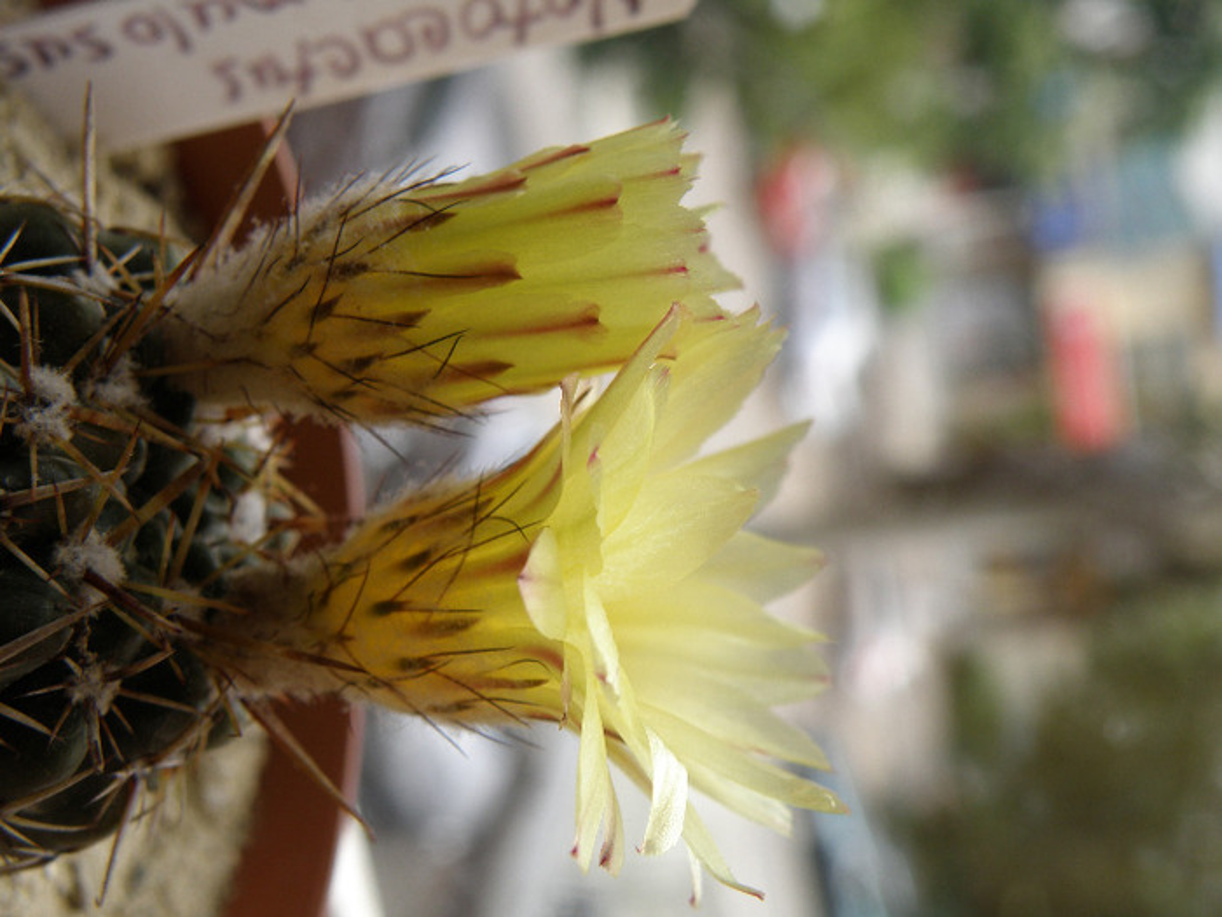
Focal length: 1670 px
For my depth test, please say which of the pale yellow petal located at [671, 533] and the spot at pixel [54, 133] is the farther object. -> The spot at pixel [54, 133].
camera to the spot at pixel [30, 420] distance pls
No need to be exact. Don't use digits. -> Twelve centimetres.
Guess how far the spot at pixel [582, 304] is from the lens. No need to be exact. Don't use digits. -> Thirteen centimetres.
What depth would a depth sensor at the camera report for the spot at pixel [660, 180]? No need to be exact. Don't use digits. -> Thirteen centimetres.
